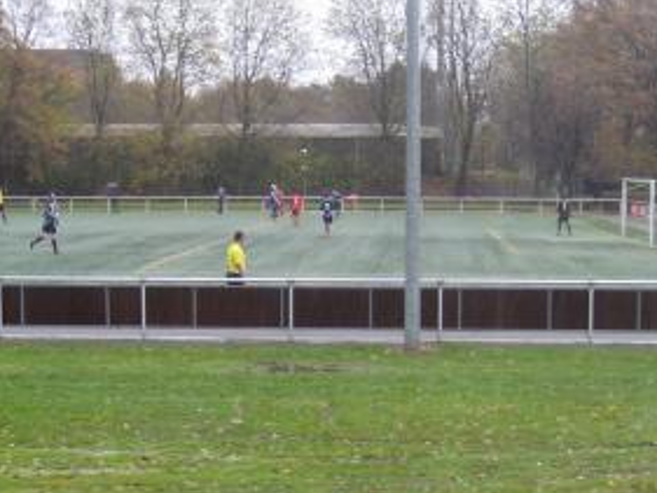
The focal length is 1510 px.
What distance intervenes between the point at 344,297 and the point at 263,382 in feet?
19.8

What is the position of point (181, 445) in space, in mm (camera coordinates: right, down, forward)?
(-1551, 2091, 15792)

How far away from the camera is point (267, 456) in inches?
596

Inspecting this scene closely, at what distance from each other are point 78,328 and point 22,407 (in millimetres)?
8428

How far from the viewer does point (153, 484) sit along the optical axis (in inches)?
539

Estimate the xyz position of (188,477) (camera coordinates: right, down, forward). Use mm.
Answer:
(-1310, 2161, 13997)

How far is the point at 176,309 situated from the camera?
26.6 m

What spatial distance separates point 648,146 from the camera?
261 feet

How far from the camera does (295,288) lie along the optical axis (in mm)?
26170

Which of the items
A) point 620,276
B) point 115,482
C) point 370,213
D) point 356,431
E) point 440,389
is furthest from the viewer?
point 370,213

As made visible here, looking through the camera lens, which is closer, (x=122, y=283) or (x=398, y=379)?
(x=398, y=379)

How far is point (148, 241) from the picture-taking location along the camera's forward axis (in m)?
52.1

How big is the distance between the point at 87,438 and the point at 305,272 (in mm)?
22352

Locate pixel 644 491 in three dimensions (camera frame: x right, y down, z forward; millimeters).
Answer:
(2803, 2179, 13315)

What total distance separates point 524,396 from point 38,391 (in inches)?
247

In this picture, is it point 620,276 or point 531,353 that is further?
point 620,276

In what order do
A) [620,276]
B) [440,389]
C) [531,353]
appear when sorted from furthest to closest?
1. [620,276]
2. [531,353]
3. [440,389]

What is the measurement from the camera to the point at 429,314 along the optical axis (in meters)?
26.3

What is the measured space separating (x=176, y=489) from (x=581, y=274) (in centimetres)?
2637

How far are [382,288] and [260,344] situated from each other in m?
2.73

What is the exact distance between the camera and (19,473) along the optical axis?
14.2 meters

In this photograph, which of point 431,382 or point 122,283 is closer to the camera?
point 431,382

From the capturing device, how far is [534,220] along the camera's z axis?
234 ft
